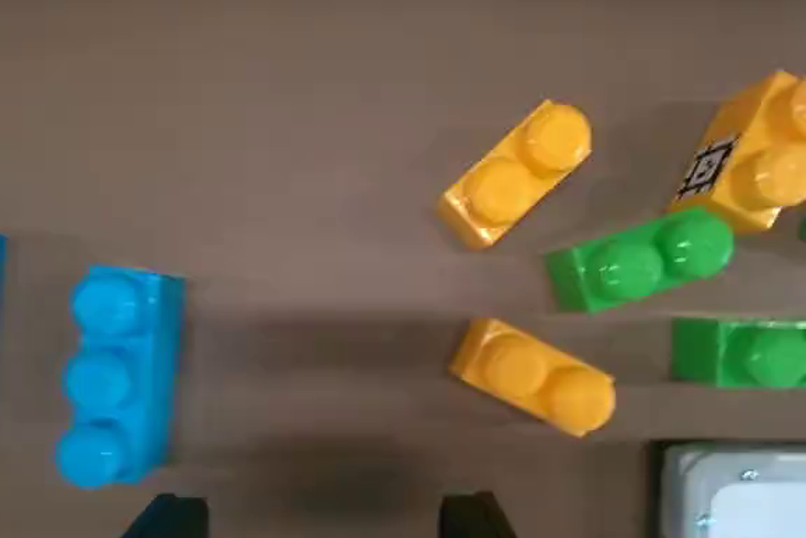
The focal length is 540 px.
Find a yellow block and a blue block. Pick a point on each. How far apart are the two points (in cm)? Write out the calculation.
Yellow block: at (508, 181), depth: about 21.8 cm
Blue block: at (126, 308), depth: about 21.8 cm
Offset across the image: about 16.3 cm
Depth offset = 21.8 - 21.8 = 0.0 cm
Straight-line distance = sqrt(offset across the image^2 + depth offset^2) = sqrt(16.3^2 + 0.0^2) = 16.3 cm
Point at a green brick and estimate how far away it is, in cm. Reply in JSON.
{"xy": [686, 245], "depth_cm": 22.3}
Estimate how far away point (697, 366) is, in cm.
25.9
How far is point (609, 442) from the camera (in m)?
0.281
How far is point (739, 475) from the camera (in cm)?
25.4
